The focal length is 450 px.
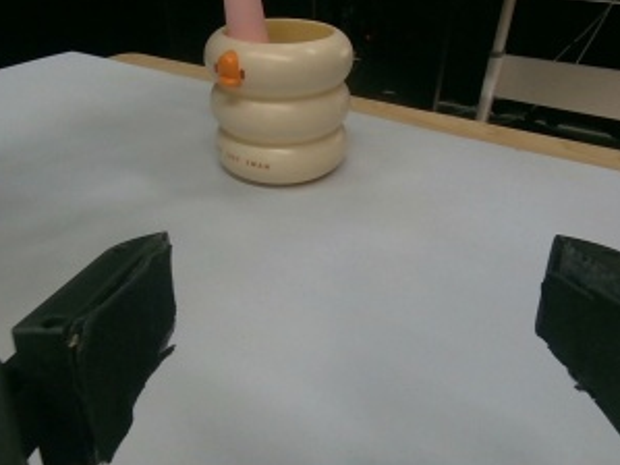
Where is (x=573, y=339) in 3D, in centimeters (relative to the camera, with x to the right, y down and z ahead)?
(4.9, 2.0, 8.3)

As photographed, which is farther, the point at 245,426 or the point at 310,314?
the point at 310,314

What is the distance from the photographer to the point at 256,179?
1.062 feet

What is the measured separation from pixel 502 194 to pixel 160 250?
11.62 inches

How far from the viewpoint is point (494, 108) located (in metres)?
1.920

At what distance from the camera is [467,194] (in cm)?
32.5

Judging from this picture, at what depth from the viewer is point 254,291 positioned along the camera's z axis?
0.790 ft

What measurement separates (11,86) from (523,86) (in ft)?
5.111

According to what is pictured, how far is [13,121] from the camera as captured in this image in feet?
1.398

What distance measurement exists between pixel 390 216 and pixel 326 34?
140mm

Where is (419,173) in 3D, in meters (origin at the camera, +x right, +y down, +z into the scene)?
(0.085, -0.046, 0.350)

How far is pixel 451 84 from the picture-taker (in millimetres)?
1742

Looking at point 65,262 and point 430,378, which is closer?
point 430,378

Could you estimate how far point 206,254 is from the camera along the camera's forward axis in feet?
0.874

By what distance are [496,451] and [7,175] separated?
14.53 inches

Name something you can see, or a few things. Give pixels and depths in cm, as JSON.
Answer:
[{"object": "holder", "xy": [278, 100], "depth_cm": 29.2}]

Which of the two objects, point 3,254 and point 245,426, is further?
point 3,254

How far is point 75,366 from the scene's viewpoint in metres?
0.060
